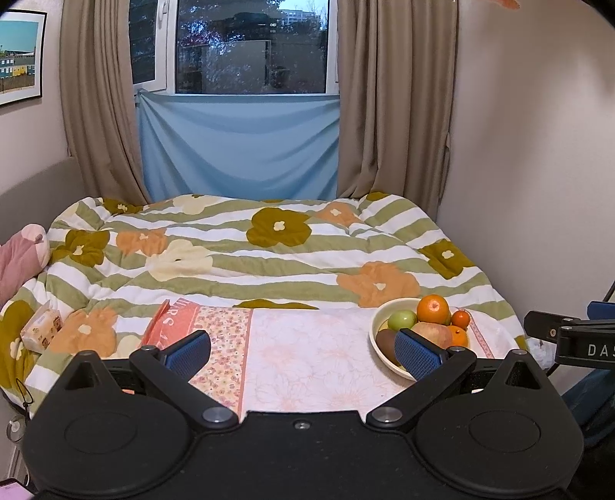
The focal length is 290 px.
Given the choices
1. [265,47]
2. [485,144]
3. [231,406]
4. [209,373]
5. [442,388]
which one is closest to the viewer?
[442,388]

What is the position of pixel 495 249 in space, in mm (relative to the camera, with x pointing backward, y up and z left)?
(-1091, 82, -875)

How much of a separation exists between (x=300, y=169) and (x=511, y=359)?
63.30 inches

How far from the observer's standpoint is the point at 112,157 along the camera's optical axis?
1.218 meters

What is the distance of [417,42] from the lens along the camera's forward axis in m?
1.030

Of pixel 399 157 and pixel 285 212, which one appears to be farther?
pixel 399 157

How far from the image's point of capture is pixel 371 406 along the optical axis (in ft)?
1.246

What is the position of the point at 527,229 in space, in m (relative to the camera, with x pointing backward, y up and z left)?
(-0.879, 0.152, -0.897)

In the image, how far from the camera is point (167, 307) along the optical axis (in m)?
0.520

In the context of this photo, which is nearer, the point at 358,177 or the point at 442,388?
the point at 442,388

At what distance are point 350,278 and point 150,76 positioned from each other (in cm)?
149.3

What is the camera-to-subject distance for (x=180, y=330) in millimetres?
481

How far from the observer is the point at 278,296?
85.6 cm

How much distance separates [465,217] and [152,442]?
5.121ft

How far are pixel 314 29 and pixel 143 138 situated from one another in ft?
3.731

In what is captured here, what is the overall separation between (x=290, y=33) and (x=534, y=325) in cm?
165.7

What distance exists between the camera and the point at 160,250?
3.270 feet

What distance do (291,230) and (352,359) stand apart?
713mm

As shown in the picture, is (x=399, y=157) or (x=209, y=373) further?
(x=399, y=157)

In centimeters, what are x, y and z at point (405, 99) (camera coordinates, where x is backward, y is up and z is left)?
(-115.9, 81.6, -49.7)

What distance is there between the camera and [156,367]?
81 mm

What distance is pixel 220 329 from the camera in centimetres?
50.0

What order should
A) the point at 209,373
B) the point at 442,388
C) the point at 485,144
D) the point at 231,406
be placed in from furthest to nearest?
the point at 485,144, the point at 209,373, the point at 231,406, the point at 442,388
